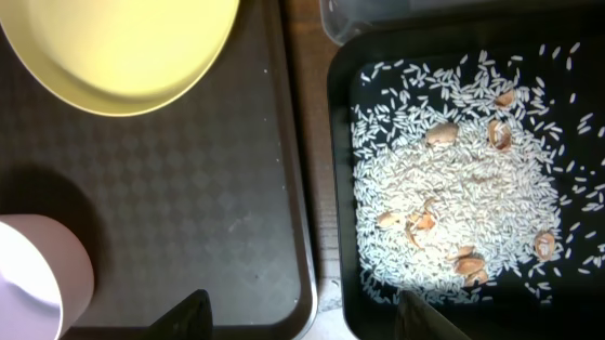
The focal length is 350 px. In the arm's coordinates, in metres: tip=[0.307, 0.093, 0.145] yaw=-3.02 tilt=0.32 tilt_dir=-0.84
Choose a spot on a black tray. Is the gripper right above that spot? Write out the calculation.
Black tray: pixel (590, 326)
Spot straight below the gripper: (341, 208)
Gap right in the image ≈ 0.161 m
Gap up in the image ≈ -0.072 m
Image right, in the arm's axes = (cos(yaw), sin(yaw)) = (cos(-3.02), sin(-3.02)) = (-0.993, -0.121)
Image up, in the arm's axes = (-sin(yaw), cos(yaw)) = (0.121, -0.993)
Move = gap right · image right + gap up · image up = 0.161 · (-0.993, -0.121) + (-0.072) · (0.121, -0.993) = (-0.169, 0.052) m
Target = tip + move = (0.307, 0.093) + (-0.169, 0.052) = (0.138, 0.145) m
Length of the move = √((-0.169)² + 0.052²) = 0.177 m
Lined up (within 0.02 m)? 0.177 ≥ 0.02, so no
